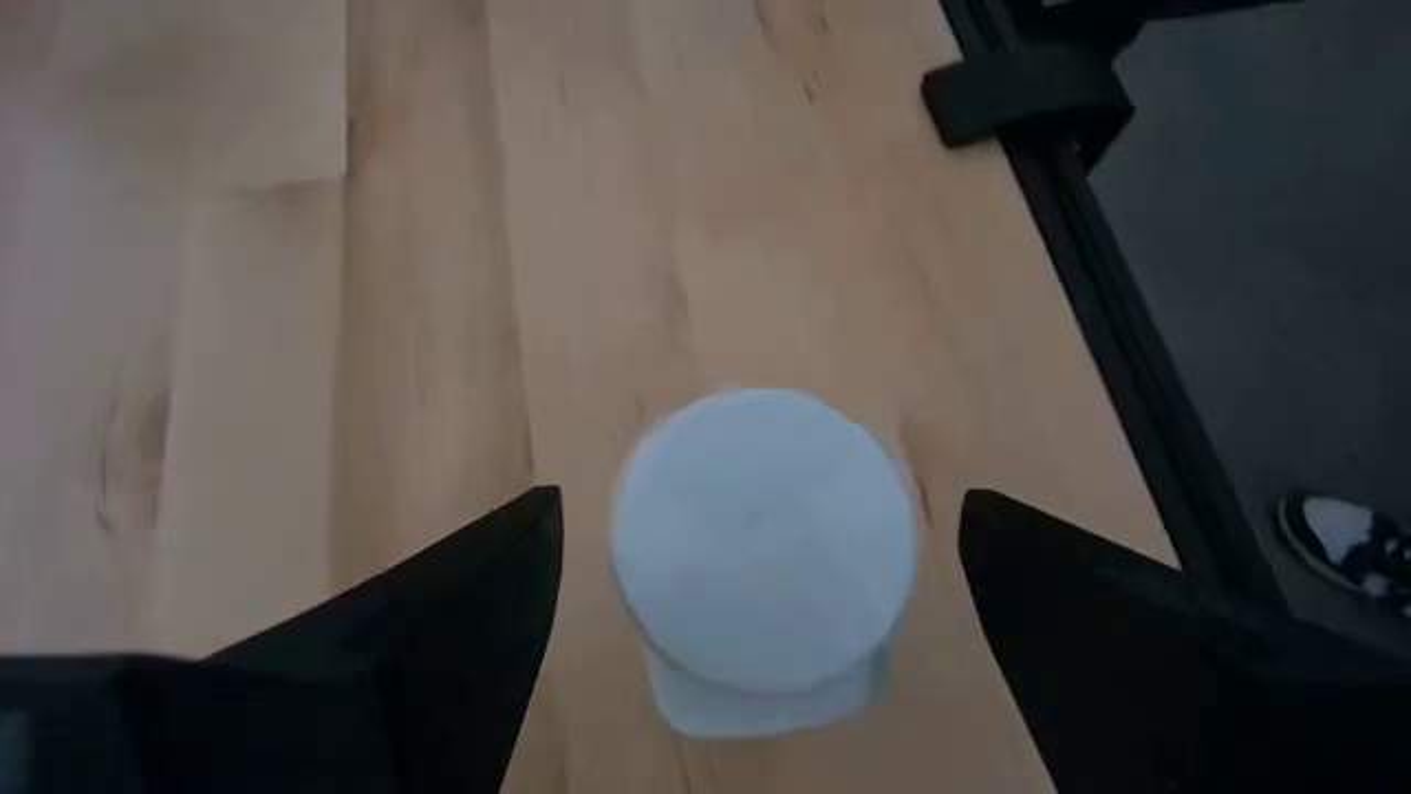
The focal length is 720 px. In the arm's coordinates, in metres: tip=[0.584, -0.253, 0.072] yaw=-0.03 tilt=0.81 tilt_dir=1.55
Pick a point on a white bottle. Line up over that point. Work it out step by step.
White bottle: at (759, 541)
Where the gripper would land: (776, 527)
Error right in the picture ≈ -0.004 m
Error up in the picture ≈ -0.008 m
Picture right, in the arm's axes = (cos(yaw), sin(yaw)) = (cos(-0.03), sin(-0.03)) = (1.000, -0.030)
Picture up, in the arm's axes = (-sin(yaw), cos(yaw)) = (0.030, 1.000)
Move = error right × picture right + error up × picture up = -0.004 × (1.000, -0.030) + (-0.008) × (0.030, 1.000) = (-0.004, -0.008) m
Target = tip + move = (0.584, -0.253) + (-0.004, -0.008) = (0.580, -0.261) m
Distance to move = √((-0.004)² + (-0.008)²) = 0.009 m
Lined up already (within 0.02 m)? 0.009 < 0.02, so yes
